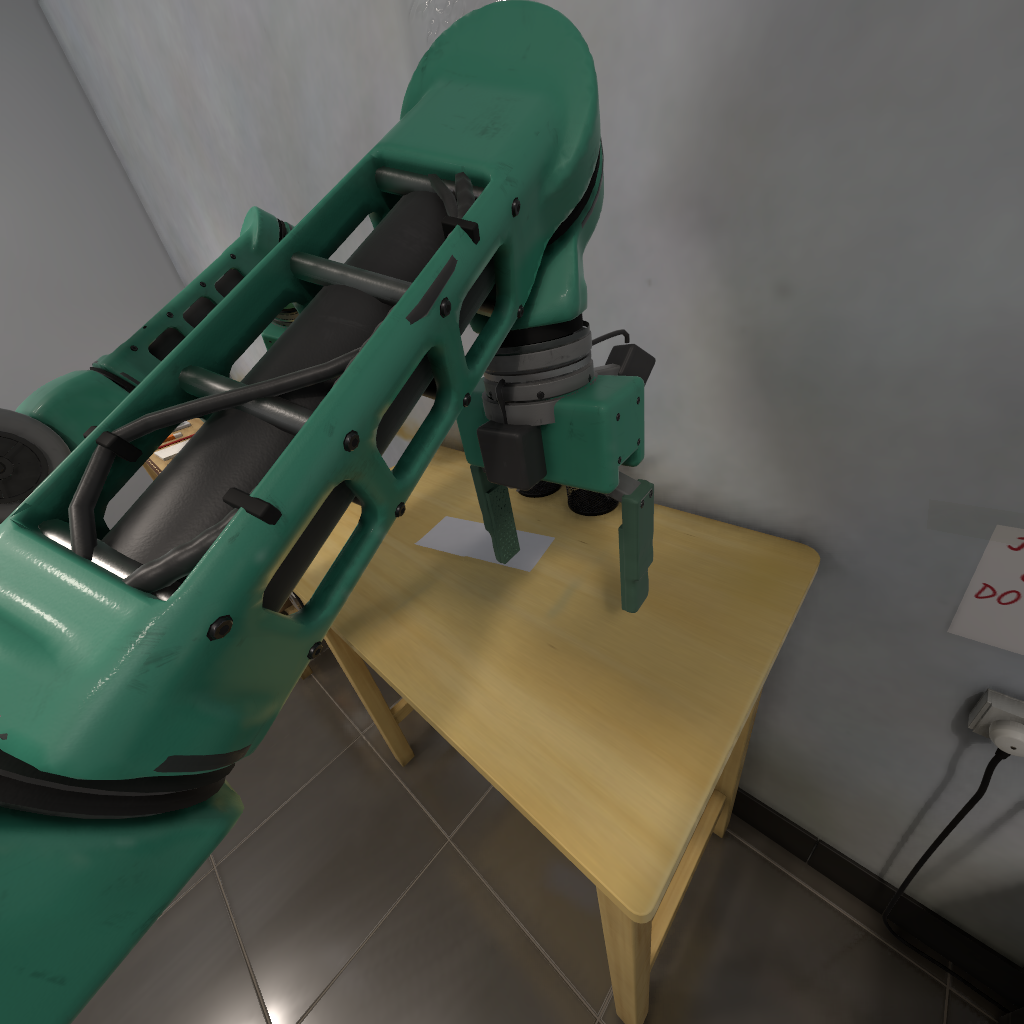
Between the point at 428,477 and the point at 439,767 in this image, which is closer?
the point at 428,477

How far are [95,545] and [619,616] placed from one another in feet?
1.481

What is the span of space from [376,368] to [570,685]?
37.9 cm

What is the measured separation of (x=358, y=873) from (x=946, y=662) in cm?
115.4

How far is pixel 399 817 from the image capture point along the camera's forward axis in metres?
1.033

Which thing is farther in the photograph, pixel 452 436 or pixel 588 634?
pixel 452 436

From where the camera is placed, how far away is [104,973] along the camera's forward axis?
0.089 meters

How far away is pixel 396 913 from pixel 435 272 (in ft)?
3.934

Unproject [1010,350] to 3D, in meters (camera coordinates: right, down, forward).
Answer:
(0.403, -0.131, 0.343)

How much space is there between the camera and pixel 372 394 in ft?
0.375

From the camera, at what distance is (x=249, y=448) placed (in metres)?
0.112

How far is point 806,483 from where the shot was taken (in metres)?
0.498

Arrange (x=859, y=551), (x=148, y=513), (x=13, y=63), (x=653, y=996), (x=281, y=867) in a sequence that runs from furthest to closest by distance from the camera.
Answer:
(x=13, y=63)
(x=281, y=867)
(x=653, y=996)
(x=859, y=551)
(x=148, y=513)

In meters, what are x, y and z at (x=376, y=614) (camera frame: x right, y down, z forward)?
(-0.175, 0.132, 0.547)

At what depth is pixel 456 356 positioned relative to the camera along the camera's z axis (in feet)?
0.488

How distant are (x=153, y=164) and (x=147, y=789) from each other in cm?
199.8

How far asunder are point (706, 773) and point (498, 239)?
386 mm

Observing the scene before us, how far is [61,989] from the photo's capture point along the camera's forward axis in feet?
0.273

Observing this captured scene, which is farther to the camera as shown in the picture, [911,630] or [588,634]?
[911,630]

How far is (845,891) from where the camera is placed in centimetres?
80.0

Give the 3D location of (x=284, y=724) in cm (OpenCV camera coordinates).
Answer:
(-69.9, 65.3, 130.4)

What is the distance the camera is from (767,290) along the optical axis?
1.418ft

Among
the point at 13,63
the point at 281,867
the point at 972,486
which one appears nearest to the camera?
the point at 972,486
